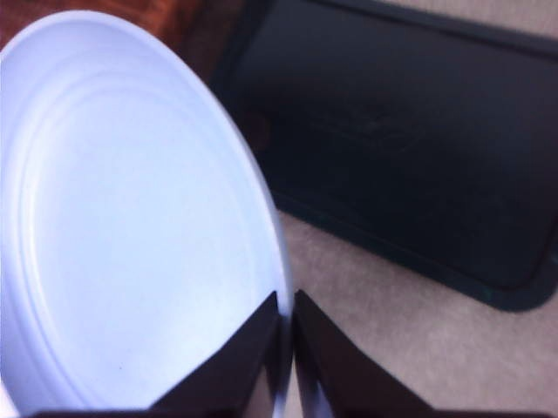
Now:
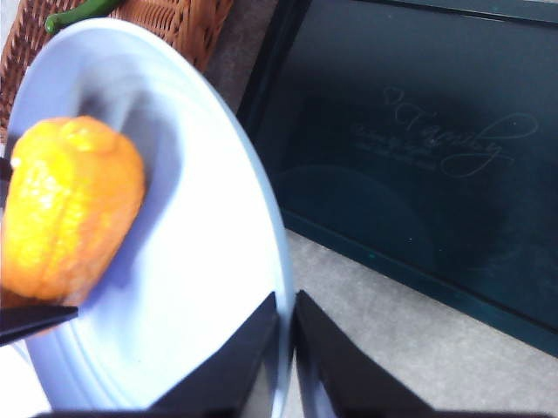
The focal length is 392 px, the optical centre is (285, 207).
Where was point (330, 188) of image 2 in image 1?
[287, 160]
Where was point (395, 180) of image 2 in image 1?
[342, 154]
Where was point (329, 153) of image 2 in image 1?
[287, 130]
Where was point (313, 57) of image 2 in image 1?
[276, 47]
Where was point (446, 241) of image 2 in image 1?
[381, 204]
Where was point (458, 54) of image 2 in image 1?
[395, 55]
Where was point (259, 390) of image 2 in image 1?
on the gripper
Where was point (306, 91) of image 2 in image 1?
[269, 76]
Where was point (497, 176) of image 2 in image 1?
[421, 152]
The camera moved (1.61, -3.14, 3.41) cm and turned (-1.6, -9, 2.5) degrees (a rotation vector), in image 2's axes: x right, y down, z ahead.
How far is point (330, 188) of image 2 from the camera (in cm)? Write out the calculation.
Match in image 1: (287, 160)
Lens distortion: small
Corrected for the turn = (287, 160) rotated by (1.6, 9, -2.5) degrees = (347, 147)
Disparity in y = 147 - 188 = -41 px
Pixels from centre = 147 - 207 = -60 px
Depth = (focal length * move down - pixels from centre * move ahead) / disparity = (392 * (-3.14) - (-60) * 3.41) / (-41) = (-1230.88 - (-204.6)) / (-41) = -1026.28 / (-41) = 25.0 cm
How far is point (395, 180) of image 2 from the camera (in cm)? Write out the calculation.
Match in image 1: (342, 154)
Lens distortion: small
Corrected for the turn = (342, 154) rotated by (1.6, 9, -2.5) degrees = (405, 137)
Disparity in y = 137 - 180 = -43 px
Pixels from centre = 137 - 207 = -70 px
Depth = (focal length * move down - pixels from centre * move ahead) / disparity = (392 * (-3.14) - (-70) * 3.41) / (-43) = (-1230.88 - (-238.7)) / (-43) = -992.18 / (-43) = 23.1 cm
